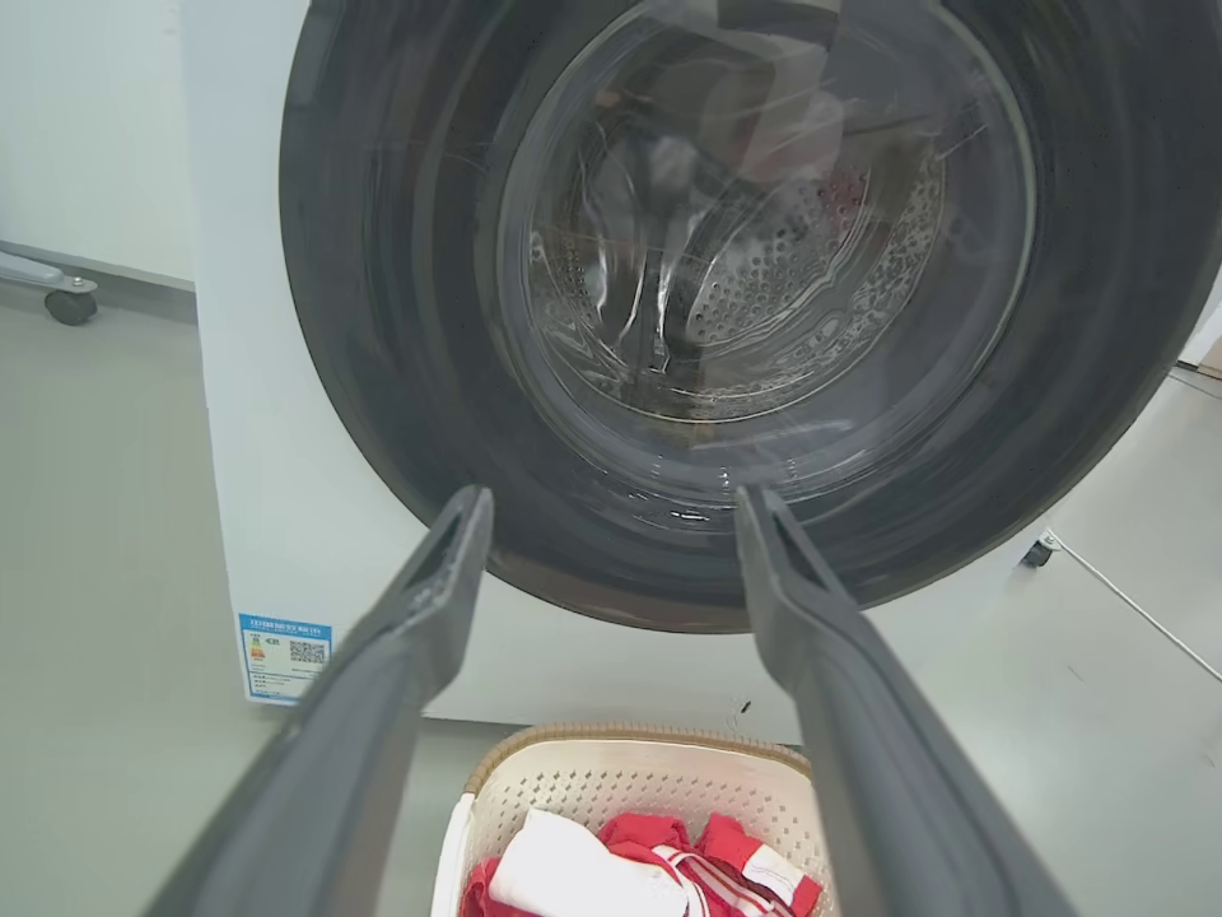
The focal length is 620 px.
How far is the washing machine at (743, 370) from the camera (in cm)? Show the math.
True span ≈ 58.0 cm
Endpoints: (204, 370), (1165, 370)
Apparent span = 1165 − 204 = 961 px
Depth = focal length × true span / apparent span = 620 × 58.0 / 961 = 37.4 cm
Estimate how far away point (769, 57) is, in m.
0.308
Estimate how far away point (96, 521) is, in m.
0.674
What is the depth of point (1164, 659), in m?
1.071
